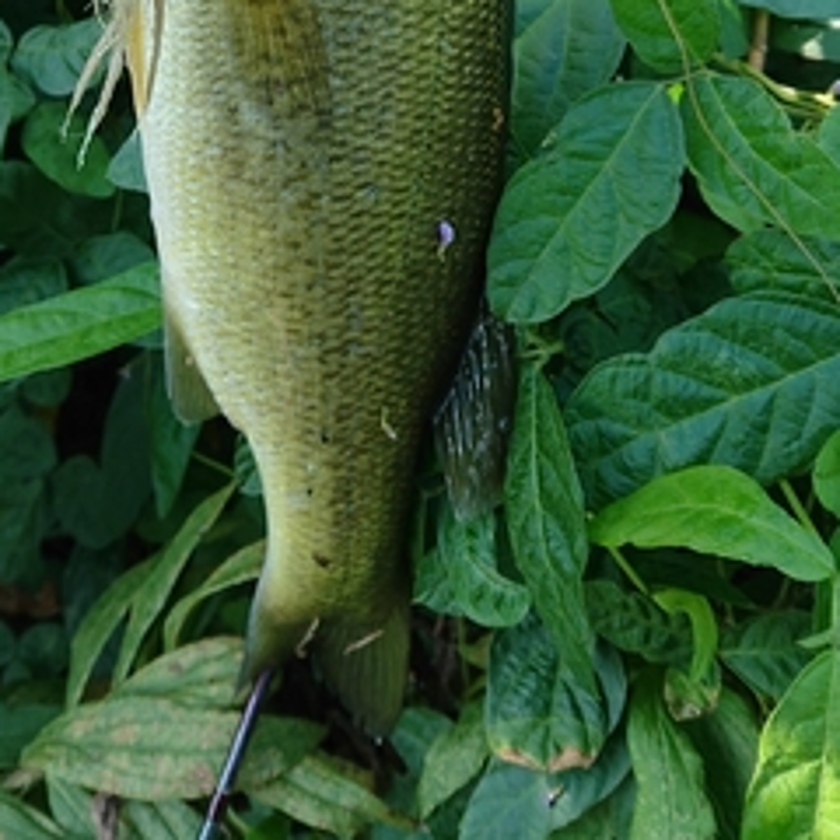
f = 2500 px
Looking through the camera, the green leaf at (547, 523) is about 22in away.
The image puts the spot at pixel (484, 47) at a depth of 22in.
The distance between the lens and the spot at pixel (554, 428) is 22in.
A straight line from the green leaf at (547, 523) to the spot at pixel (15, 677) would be 11in long.
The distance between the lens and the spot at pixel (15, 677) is 30in.
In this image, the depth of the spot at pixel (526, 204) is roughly 22in.
